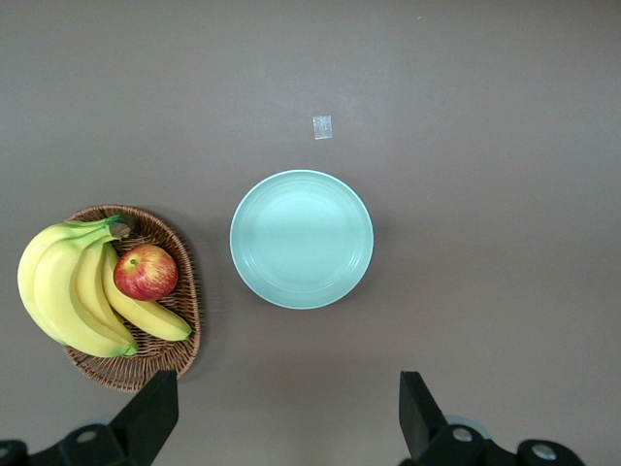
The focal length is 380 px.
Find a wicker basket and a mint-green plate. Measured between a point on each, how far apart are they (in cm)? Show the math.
Wicker basket: at (185, 350), depth ≈ 55.4 cm
Mint-green plate: at (302, 240), depth ≈ 53.9 cm
Offset across the image ≈ 23.8 cm
Depth offset = 55.4 − 53.9 = 1.5 cm
Total distance = √(offset across the image² + depth offset²) = √(23.8² + 1.5²) = 23.8 cm
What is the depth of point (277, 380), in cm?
58.8
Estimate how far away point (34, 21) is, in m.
0.486
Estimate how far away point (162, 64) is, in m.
0.496
